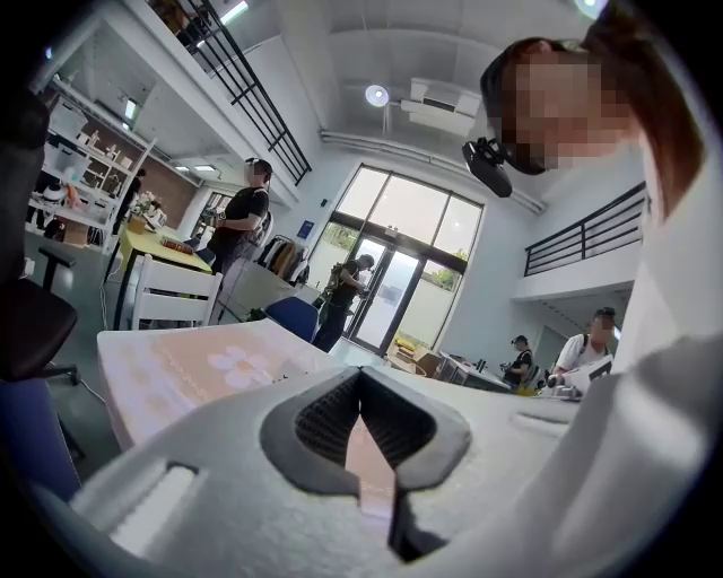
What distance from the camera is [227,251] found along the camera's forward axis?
4.432 ft

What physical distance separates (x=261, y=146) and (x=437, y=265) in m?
4.438

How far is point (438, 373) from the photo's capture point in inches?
105.03

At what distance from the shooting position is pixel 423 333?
359.4cm

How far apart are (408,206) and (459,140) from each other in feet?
7.742

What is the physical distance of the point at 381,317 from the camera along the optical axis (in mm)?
3738

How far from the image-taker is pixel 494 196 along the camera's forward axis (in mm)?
3463

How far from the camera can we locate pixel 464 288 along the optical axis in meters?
3.310

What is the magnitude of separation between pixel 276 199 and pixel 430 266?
421.3 centimetres

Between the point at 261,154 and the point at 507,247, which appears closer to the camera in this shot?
the point at 261,154

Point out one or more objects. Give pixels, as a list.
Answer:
- cloth (171, 367)

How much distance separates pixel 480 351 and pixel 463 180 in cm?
414.0

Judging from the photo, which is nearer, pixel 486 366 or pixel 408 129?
pixel 486 366

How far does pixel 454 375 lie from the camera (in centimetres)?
208.8

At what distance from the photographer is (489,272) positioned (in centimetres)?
325.7

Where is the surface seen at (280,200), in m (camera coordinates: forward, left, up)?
(3.825, 1.996, 2.094)

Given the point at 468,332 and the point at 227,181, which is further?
the point at 227,181

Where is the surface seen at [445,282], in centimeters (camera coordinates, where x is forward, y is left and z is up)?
(368.0, -195.8, 1.6)
